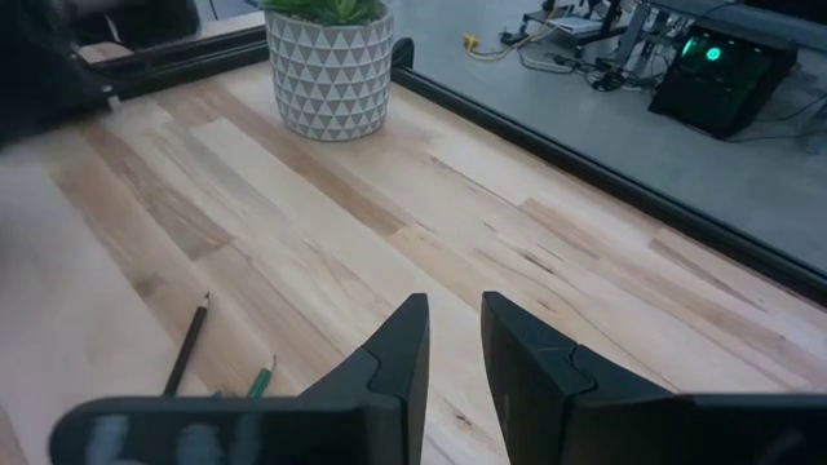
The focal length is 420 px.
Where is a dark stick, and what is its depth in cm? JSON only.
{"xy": [176, 375], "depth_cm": 26.9}
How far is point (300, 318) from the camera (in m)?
0.311
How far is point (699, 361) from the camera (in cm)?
31.5
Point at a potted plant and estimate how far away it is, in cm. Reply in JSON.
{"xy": [328, 34], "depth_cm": 39.1}
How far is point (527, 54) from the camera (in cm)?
305.5
